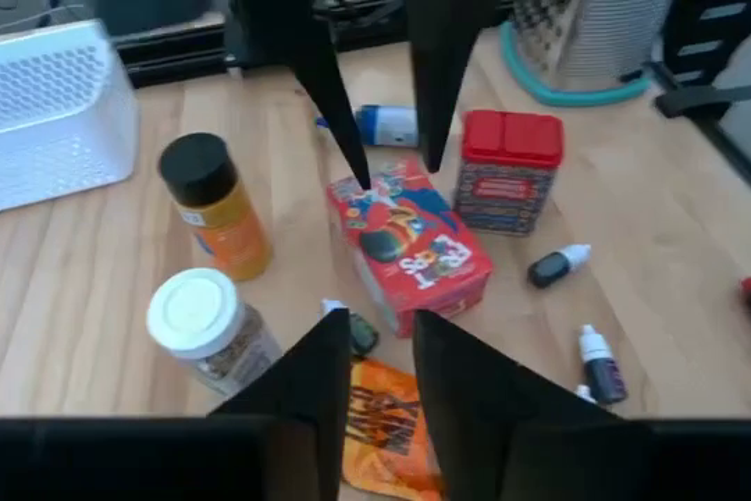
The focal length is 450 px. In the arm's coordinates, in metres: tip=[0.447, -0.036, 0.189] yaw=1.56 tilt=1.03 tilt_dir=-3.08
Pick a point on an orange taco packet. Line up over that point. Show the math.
Orange taco packet: at (390, 466)
Going straight down, the gripper lands at: (401, 496)
Offset right in the picture: about -0.005 m
Offset up in the picture: about 0.013 m
Picture right, in the arm's axes = (cos(yaw), sin(yaw)) = (cos(1.56), sin(1.56)) = (0.011, 1.000)
Picture up, in the arm's axes = (-sin(yaw), cos(yaw)) = (-1.000, 0.011)
Move = offset right * picture right + offset up * picture up = -0.005 * (0.011, 1.000) + 0.013 * (-1.000, 0.011) = (-0.013, -0.005) m
New position = tip + move = (0.447, -0.036) + (-0.013, -0.005) = (0.434, -0.041) m
Distance to move = sqrt((-0.013)^2 + (-0.005)^2) = 0.014 m
Lined up before moving (within 0.02 m)? 0.014 < 0.02, so yes
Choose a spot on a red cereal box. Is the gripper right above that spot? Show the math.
Red cereal box: at (424, 265)
Going straight down, the gripper lands at: (401, 496)
Offset right in the picture: about 0.025 m
Offset up in the picture: about 0.120 m
Picture right, in the arm's axes = (cos(yaw), sin(yaw)) = (cos(1.56), sin(1.56)) = (0.011, 1.000)
Picture up, in the arm's axes = (-sin(yaw), cos(yaw)) = (-1.000, 0.011)
Move = offset right * picture right + offset up * picture up = 0.025 * (0.011, 1.000) + 0.120 * (-1.000, 0.011) = (-0.120, 0.026) m
New position = tip + move = (0.447, -0.036) + (-0.120, 0.026) = (0.327, -0.010) m
Distance to move = sqrt((-0.120)^2 + 0.026^2) = 0.123 m
Lined up (within 0.02 m)? 0.123 >= 0.02, so no
